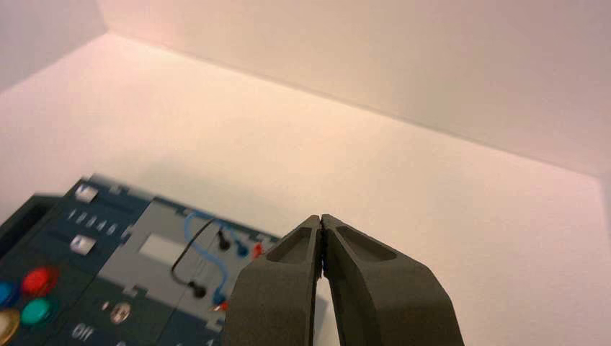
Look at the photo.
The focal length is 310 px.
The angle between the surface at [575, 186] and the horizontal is 0 degrees.
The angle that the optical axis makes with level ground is 53 degrees.
